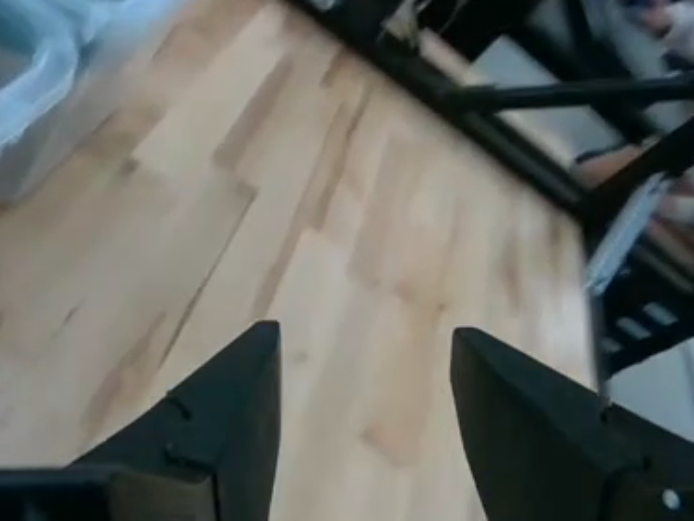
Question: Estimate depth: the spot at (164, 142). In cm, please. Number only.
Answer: 42.4

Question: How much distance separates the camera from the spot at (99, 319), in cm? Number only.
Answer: 32.6

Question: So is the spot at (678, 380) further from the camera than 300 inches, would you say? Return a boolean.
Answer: False

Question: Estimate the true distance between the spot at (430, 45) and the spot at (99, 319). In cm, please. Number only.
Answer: 59.5

